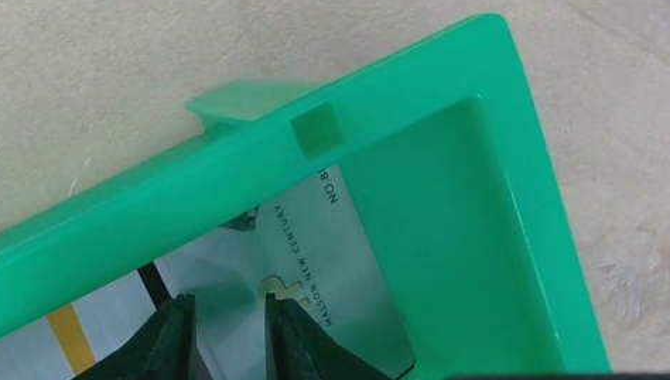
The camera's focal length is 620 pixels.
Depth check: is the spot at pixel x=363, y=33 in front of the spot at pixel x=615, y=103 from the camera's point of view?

Yes.

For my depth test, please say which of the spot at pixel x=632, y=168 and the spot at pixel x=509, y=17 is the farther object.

spot at pixel x=632, y=168

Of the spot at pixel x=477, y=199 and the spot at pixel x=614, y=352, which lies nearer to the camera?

spot at pixel x=477, y=199

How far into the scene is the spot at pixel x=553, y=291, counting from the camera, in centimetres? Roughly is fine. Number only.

14

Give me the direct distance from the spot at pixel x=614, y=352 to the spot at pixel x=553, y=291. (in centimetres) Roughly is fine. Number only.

12

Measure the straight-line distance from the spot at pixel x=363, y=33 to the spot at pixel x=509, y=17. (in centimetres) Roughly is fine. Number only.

5

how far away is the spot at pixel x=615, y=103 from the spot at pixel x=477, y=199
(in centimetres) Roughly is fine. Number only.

11

